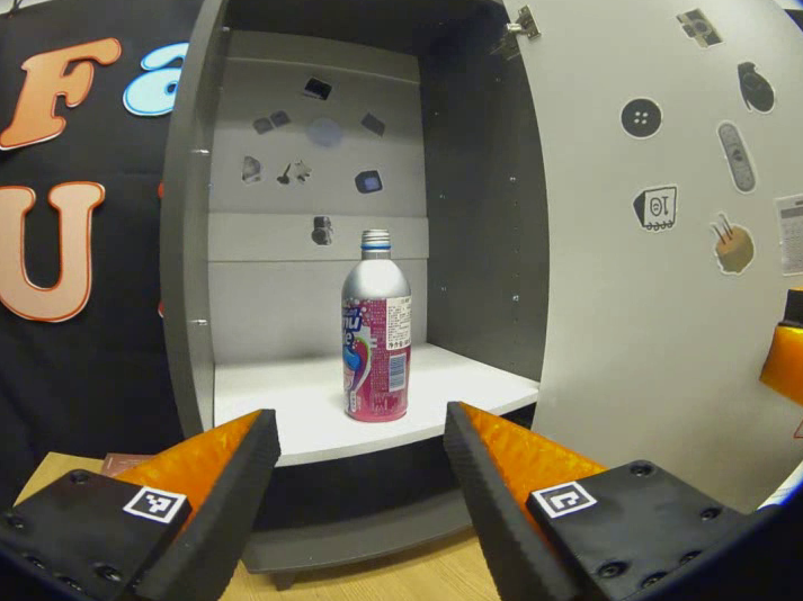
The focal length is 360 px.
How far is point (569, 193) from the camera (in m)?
0.33
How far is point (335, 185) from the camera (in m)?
0.56
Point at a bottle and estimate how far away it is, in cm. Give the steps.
Position in the image: (375, 287)
Edges: (342, 325), (410, 325)
Span in the image = 410 - 342 = 68 px
Physical span ≈ 6.1 cm
Depth = focal length * physical span / span in the image = 360 * 6.1 / 68 = 32.3 cm
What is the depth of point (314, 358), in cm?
53.4
